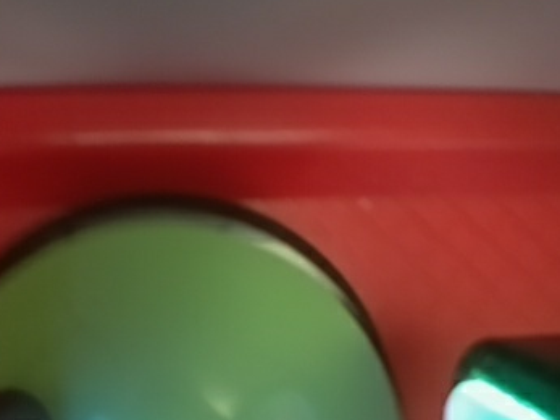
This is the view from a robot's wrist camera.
Estimate the distance between the camera and point (x=493, y=238). I need it in cm. Roughly is fine. Digits only.
12
Estimate the distance between the camera and point (x=125, y=239). I need it in cm. Roughly is fine. Digits only.
7
Estimate the distance between the camera and point (x=439, y=218). I need it in cm. Roughly is fine. Digits only.
11
Estimate the distance between the camera and point (x=302, y=94). I need it in cm. Roughly is fine. Digits only.
9
